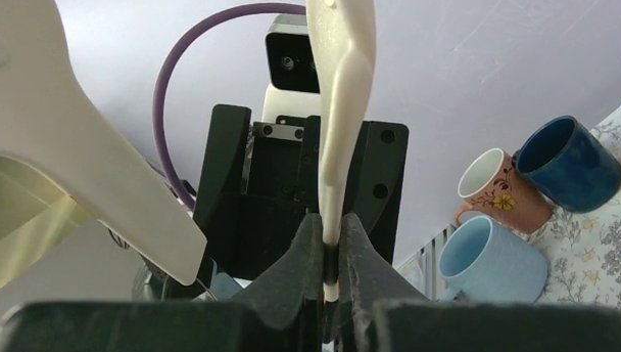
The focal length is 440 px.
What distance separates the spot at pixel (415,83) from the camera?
Approx. 26.9 inches

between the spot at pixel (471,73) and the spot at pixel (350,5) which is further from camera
The spot at pixel (471,73)

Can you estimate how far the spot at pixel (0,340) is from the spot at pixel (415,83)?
Approx. 27.3 inches

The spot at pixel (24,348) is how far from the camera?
Approx. 1.3 inches

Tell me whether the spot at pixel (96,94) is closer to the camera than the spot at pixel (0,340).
No

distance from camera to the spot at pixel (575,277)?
Approx. 17.9 inches

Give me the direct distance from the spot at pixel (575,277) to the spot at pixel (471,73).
Approx. 13.1 inches

